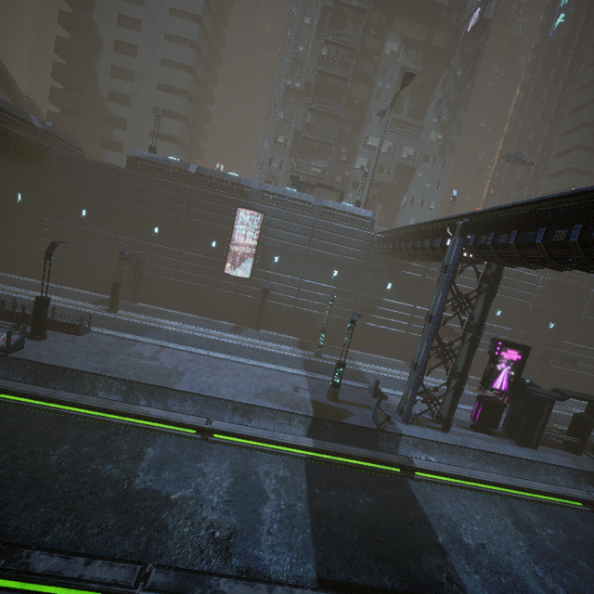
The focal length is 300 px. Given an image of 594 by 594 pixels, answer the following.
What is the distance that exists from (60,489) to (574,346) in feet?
143

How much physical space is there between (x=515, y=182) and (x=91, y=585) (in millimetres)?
61548

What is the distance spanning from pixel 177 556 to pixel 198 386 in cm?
816

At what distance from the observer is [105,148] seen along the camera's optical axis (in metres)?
39.8

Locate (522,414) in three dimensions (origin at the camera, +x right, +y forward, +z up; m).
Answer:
(14.18, 18.64, -7.37)

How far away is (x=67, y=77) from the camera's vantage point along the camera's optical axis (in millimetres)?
38188

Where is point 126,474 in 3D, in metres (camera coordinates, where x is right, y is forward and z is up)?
(-6.22, 10.85, -6.49)

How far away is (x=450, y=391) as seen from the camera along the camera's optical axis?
17.4 metres

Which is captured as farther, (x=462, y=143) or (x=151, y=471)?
(x=462, y=143)

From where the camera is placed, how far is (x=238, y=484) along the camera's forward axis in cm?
1165

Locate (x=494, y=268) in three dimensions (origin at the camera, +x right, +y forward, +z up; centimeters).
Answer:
(1111, 1673, 159)

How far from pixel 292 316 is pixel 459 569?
22.0 metres

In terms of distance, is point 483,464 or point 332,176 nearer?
point 483,464

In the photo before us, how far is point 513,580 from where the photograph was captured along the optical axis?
1040 cm

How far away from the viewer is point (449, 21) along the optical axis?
39.6m

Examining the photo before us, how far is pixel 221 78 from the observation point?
67812 millimetres

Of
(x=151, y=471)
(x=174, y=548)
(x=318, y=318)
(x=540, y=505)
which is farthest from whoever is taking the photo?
(x=318, y=318)

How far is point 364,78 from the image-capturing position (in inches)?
1564

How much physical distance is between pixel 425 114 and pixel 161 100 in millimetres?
36968

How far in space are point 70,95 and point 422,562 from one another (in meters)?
56.4

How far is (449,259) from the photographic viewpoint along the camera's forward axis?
667 inches

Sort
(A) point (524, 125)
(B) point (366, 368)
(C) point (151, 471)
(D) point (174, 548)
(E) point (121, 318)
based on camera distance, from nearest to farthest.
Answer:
(D) point (174, 548), (C) point (151, 471), (E) point (121, 318), (B) point (366, 368), (A) point (524, 125)

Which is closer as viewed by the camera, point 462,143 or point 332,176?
point 332,176
